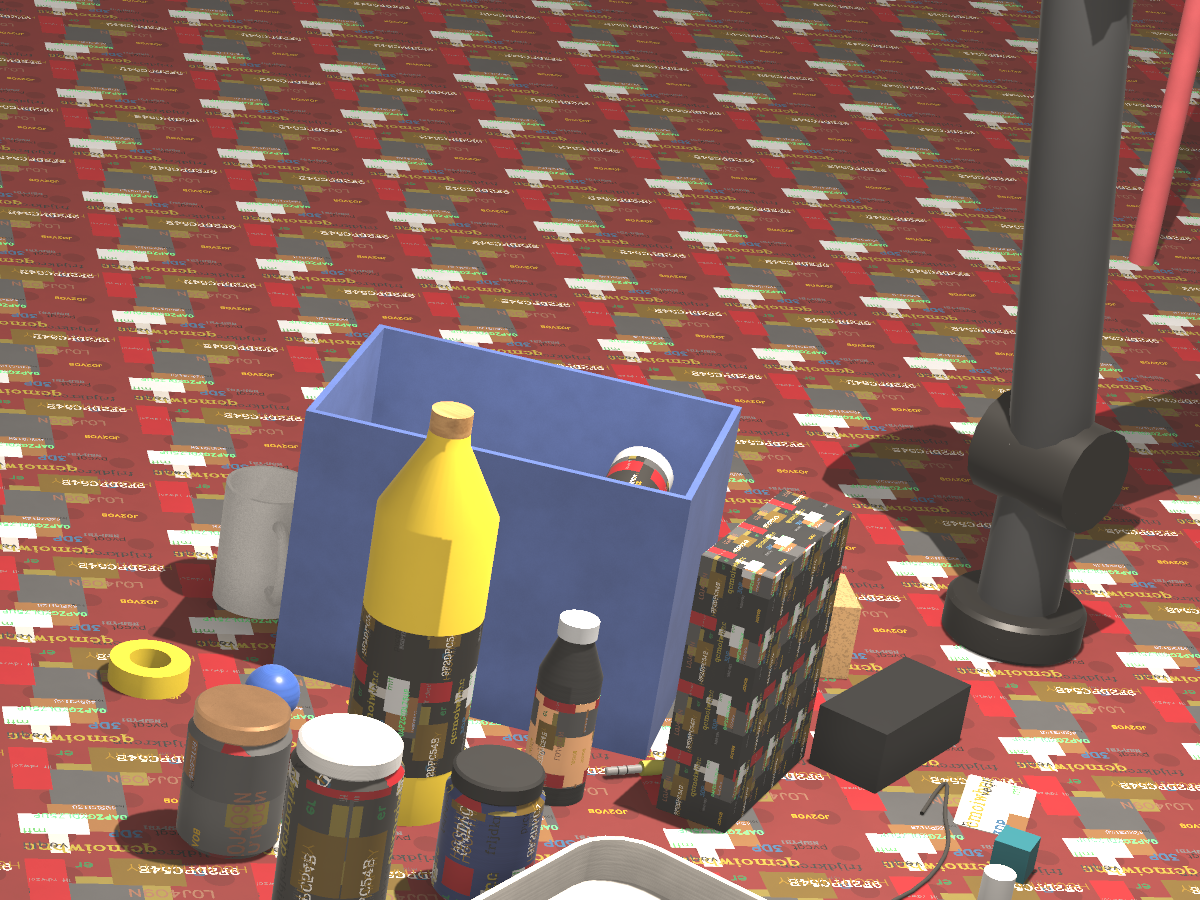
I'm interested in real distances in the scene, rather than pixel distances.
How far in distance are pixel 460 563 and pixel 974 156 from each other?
1851 millimetres

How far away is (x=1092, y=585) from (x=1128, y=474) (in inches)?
10.77

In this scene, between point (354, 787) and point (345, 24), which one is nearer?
point (354, 787)

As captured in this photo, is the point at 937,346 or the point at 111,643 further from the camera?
the point at 937,346

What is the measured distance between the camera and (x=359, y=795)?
245.1 centimetres

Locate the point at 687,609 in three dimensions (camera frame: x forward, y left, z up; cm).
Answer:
(287.4, -6.8, -12.4)

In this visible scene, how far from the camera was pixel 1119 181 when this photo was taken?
4.316 metres

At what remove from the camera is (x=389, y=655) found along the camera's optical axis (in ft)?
8.620

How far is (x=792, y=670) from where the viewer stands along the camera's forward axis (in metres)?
2.770

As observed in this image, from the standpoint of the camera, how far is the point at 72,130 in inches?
154.76

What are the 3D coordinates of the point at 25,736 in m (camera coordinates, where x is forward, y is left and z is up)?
(2.714, 0.422, -0.210)

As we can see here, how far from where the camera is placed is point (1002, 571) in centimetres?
307.9

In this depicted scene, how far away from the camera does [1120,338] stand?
3.834 metres

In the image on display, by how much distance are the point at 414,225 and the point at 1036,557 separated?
3.257 ft

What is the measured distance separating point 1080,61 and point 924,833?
60.2 centimetres

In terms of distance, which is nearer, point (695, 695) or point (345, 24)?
point (695, 695)

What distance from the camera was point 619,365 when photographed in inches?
139.99
